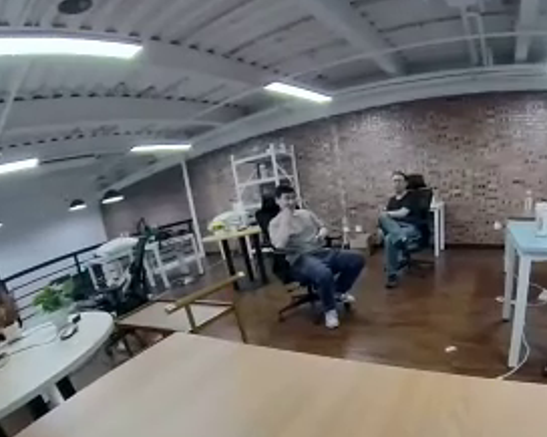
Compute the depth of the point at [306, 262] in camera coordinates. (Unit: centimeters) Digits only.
258.2

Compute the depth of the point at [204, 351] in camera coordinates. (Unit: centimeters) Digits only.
76.7

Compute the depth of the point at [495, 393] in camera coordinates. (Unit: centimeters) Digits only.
35.0

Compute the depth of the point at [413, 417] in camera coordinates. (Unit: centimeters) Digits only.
35.9

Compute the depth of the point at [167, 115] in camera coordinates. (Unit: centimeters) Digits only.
486.9

